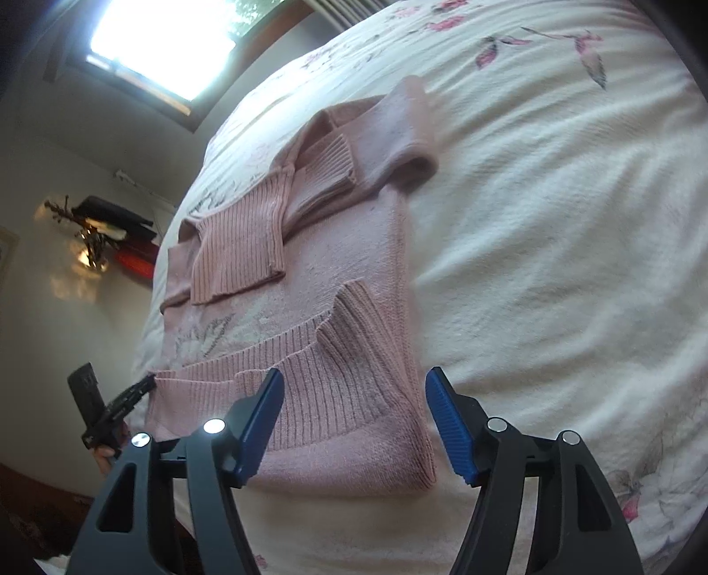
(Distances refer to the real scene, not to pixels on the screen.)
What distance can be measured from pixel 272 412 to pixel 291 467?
9.5 centimetres

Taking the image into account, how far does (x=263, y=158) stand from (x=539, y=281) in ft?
1.348

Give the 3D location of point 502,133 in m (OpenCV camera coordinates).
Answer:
(0.105, -0.119, 0.145)

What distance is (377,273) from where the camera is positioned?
0.568 feet

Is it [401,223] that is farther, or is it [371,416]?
[401,223]

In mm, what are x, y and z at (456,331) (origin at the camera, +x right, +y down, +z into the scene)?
(54, 16, 136)

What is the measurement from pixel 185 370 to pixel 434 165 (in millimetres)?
328

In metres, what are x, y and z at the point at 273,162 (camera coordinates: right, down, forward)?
(-0.104, -0.179, 0.309)

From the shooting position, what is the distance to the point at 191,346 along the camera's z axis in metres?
0.278

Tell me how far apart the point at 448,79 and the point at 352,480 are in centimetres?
33.8

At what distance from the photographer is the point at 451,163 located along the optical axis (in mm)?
166

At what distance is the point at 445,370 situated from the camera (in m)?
0.135

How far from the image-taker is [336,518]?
0.435 ft

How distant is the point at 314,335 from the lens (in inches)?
7.56

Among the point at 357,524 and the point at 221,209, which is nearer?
the point at 357,524

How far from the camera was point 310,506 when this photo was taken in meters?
0.145

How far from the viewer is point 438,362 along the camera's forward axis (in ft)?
0.455

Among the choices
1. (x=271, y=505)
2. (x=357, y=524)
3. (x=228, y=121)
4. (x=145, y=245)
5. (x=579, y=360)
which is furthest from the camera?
(x=145, y=245)

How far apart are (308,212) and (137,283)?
8.049ft

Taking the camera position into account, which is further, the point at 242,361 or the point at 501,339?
the point at 242,361

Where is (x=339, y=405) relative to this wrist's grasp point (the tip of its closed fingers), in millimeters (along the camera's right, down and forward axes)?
(-10, 29, 30)

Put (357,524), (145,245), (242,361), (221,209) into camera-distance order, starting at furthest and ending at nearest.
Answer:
(145,245)
(221,209)
(242,361)
(357,524)

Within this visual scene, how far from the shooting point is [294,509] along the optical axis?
151mm

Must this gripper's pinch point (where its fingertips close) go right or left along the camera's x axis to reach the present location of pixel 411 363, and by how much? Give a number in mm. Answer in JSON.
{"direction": "right", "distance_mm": 31}

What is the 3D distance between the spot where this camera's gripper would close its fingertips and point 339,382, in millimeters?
42

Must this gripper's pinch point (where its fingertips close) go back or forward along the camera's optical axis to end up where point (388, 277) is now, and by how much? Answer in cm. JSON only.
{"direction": "forward", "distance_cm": 3.6}

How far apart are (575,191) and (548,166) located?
25 mm
